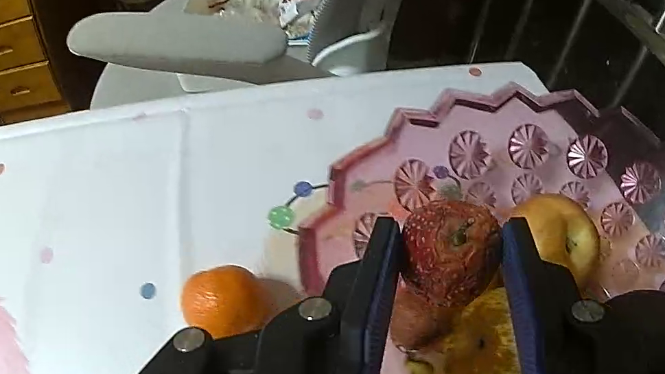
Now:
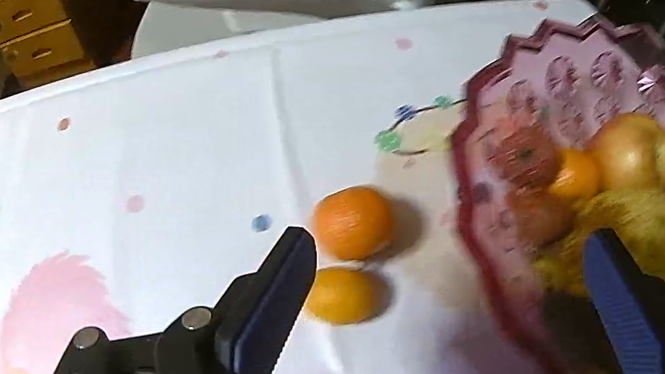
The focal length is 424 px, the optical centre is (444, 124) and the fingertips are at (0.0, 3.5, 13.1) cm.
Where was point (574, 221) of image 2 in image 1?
[454, 322]
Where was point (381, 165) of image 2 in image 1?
[270, 242]
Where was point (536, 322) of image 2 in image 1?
out of view
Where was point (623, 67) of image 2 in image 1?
[548, 140]
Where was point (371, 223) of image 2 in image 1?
[232, 305]
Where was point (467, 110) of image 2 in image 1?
[332, 195]
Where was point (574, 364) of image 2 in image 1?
out of view
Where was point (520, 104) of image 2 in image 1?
[411, 185]
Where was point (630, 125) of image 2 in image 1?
[540, 210]
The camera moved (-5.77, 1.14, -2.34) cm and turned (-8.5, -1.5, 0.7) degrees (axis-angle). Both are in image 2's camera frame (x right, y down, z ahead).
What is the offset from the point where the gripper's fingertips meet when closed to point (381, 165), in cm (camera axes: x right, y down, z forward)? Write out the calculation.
Match in image 1: (270, 242)
Lens distortion: too large to triangulate
Depth by eye ~ 26.6 cm
Right of the camera = (x - centre x) * depth / focal length = (381 - 444) * 26.6 / 424 = -4.0 cm
Down from the camera = (y - centre y) * depth / focal length = (165 - 124) * 26.6 / 424 = 2.6 cm
From the fingertips = (right, down, depth) - fingertips = (-4.0, 2.6, 26.6) - (0.0, 3.5, 13.1) = (-4.0, -0.9, 13.5) cm
Between the fingers? no
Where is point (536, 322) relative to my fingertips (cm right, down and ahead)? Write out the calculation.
Match in image 1: out of view, so can't triangulate
Depth by eye ~ 16.0 cm
Right of the camera ~ 3.8 cm
Down from the camera ~ 8.3 cm
From the fingertips = (right, down, depth) - fingertips = (3.8, 8.3, 16.0) - (0.0, 3.5, 13.1) = (3.8, 4.8, 2.9) cm
Between the fingers? no
